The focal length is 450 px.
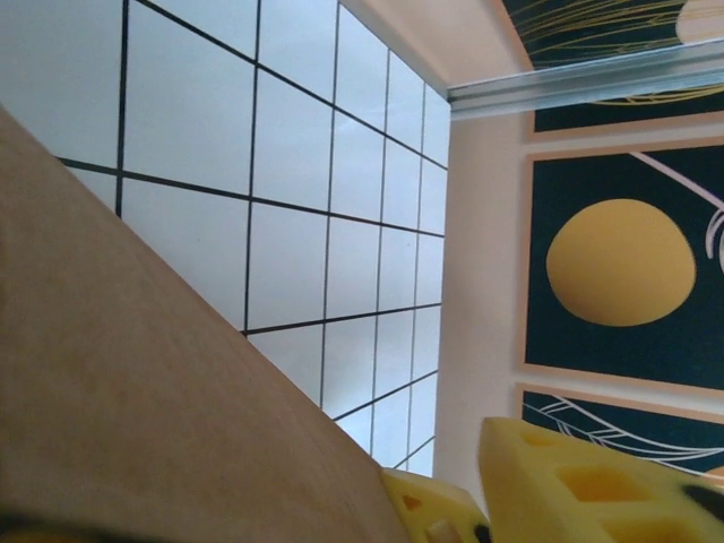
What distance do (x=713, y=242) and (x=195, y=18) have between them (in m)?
0.632

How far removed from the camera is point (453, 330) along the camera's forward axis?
0.692 metres

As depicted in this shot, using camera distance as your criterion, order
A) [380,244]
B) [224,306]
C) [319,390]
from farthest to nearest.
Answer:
1. [380,244]
2. [319,390]
3. [224,306]

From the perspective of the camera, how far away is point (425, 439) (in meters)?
0.645

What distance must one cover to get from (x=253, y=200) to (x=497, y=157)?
485 mm

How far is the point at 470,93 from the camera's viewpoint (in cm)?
69.1

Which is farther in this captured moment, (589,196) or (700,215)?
(589,196)

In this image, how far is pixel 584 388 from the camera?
634mm

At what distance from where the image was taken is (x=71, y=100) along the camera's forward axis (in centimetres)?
22.4

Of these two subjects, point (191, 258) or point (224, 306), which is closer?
point (191, 258)

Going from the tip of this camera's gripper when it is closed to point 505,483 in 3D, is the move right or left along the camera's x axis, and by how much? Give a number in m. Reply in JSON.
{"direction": "right", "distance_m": 0.025}

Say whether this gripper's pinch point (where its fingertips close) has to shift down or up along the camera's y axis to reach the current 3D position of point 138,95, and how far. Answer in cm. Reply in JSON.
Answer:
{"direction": "up", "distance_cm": 13.6}

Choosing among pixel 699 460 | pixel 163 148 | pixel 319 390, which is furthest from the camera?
pixel 699 460

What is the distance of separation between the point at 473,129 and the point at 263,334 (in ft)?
1.734

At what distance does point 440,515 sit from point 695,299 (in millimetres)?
592

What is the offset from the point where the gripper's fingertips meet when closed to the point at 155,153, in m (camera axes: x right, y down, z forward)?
(-0.123, -0.106, 0.171)

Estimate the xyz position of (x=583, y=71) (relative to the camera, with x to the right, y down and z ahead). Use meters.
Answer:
(0.307, -0.278, 0.610)

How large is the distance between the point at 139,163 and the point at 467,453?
0.639 m

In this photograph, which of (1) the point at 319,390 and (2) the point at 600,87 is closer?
(1) the point at 319,390

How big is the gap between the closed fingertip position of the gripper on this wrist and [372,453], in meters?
0.450

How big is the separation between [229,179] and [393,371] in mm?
325

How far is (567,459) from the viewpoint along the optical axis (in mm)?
72

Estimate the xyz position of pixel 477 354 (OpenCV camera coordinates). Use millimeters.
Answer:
(187, 127, 708)

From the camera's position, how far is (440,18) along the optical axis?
50.3 centimetres

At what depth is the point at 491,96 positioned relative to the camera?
683mm

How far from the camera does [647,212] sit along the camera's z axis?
59.8 cm

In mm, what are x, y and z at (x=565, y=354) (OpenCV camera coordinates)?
(298, 117, 647)
